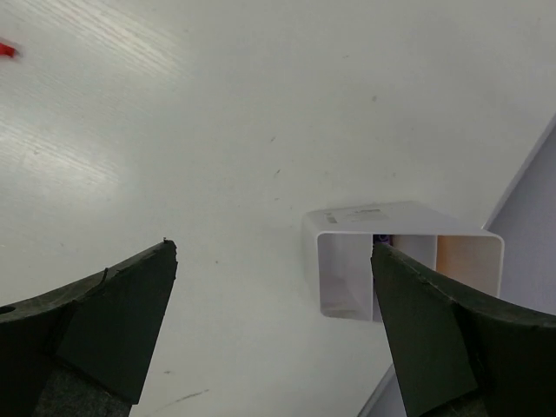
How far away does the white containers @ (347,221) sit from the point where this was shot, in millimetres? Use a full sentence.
The estimated depth of the white containers @ (347,221) from the camera is 345 millimetres.

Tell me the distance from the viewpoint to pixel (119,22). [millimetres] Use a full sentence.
The range from the camera to pixel (119,22) is 316 millimetres.

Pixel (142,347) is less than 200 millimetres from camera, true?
Yes.

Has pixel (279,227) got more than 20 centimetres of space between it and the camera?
Yes.

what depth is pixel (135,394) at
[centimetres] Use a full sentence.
From the viewpoint of this photo, pixel (135,394) is 11 centimetres away.

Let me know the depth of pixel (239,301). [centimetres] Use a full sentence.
The distance between the lens and pixel (239,301) is 41 centimetres.

